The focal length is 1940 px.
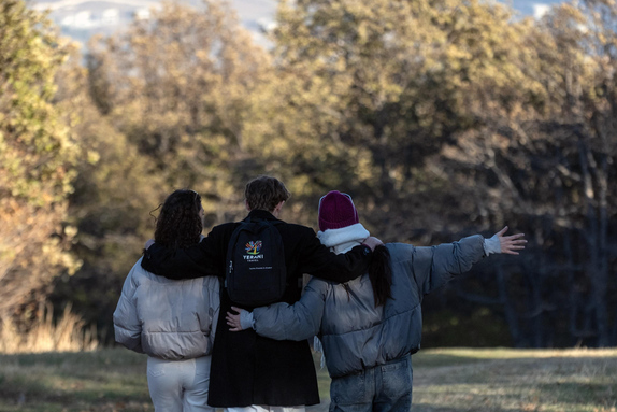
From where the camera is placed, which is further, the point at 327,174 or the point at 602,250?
the point at 327,174

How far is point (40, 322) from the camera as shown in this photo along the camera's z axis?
4446cm

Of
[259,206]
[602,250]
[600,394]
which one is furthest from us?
[602,250]

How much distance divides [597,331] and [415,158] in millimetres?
11594

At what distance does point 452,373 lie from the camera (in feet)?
93.0

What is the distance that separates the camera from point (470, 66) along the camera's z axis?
6800cm

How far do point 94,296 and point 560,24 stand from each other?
25724 mm

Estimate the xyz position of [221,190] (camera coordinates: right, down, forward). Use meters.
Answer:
(-3.46, -0.60, 77.57)

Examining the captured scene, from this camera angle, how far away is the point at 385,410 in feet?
37.4

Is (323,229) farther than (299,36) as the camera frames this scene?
No

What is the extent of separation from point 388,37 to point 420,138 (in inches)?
160

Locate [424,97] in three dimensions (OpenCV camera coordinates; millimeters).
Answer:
(4149, -3898, 69672)

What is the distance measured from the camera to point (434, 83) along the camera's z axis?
68861 mm

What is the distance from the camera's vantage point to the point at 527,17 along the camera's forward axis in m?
72.6

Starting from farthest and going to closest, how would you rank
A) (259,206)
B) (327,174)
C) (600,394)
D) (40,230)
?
(327,174) > (40,230) > (600,394) > (259,206)

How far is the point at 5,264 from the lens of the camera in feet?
147

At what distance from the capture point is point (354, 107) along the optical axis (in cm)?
7182

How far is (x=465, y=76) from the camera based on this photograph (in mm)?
69753

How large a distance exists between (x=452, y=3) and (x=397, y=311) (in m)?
61.2

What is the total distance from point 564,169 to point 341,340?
1920 inches

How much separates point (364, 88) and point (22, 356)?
1607 inches

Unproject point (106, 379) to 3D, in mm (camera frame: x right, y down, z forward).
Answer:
(-2774, 2382, 26668)

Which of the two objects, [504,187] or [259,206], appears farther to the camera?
[504,187]
